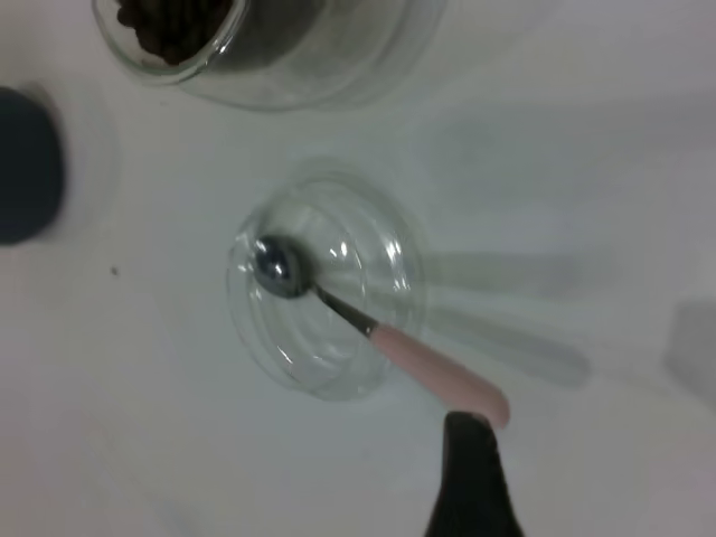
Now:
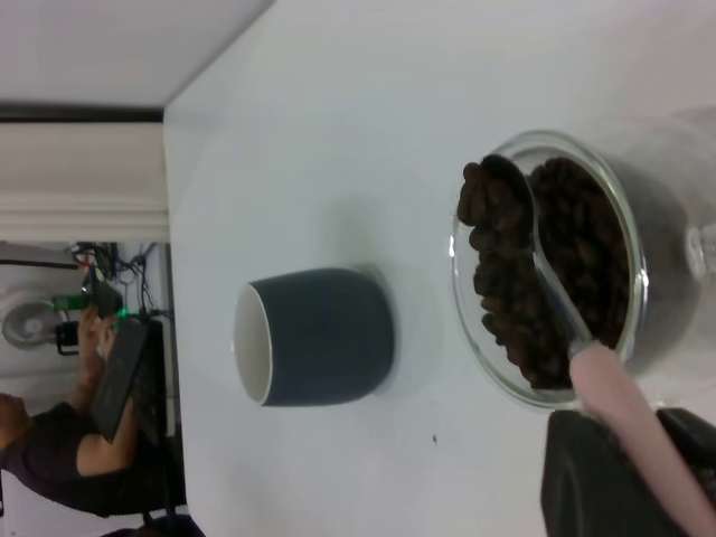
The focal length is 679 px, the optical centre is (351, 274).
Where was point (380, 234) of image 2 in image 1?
[45, 49]
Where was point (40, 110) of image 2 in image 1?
out of view
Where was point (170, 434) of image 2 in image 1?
out of view
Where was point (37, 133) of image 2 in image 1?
out of view
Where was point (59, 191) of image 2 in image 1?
out of view
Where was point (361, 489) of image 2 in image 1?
[32, 356]
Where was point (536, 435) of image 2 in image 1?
[216, 234]
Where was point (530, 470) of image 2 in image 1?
[211, 272]
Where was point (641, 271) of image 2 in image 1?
out of view
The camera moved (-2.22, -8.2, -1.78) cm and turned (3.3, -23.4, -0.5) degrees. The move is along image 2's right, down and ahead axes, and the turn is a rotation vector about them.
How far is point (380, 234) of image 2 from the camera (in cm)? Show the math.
In image 1: (45, 49)
Lens distortion: small
Without the rotation = (45, 49) rotated by (-3.3, 23.4, 0.5) degrees = (345, 108)
Shift in y = 108 - 234 = -126 px
Pixels from centre = 108 - 274 = -166 px
Depth = (focal length * move down - pixels from centre * move ahead) / shift = (679 * (-8.2) - (-166) * (-1.78)) / (-126) = (-5567.8 - 295.48) / (-126) = -5863.28 / (-126) = 46.5 cm
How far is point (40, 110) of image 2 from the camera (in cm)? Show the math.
In image 1: out of view, so can't triangulate
Estimated depth ~ 102.4 cm
